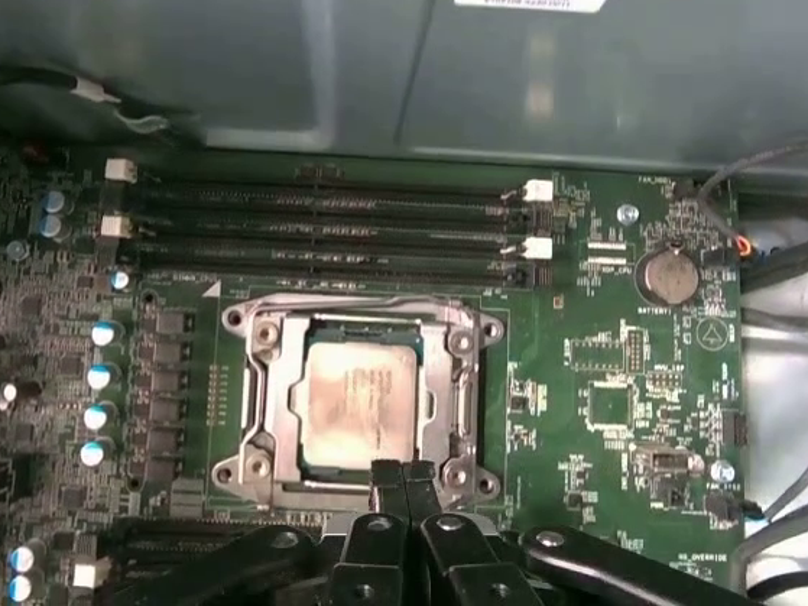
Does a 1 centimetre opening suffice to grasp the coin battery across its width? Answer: Nope.
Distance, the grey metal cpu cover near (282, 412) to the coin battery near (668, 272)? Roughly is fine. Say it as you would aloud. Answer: Fifteen centimetres.
